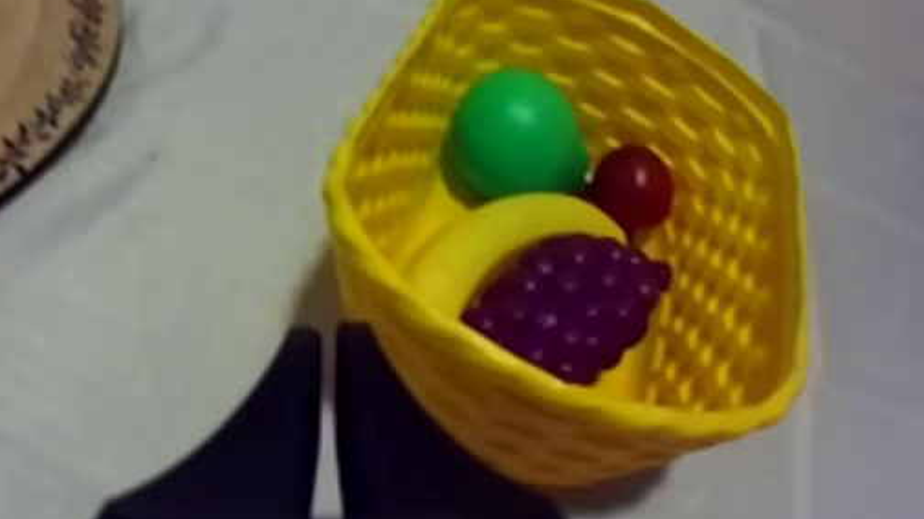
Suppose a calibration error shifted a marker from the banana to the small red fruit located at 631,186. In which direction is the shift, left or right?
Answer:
Right
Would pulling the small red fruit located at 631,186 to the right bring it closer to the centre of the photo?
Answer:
No
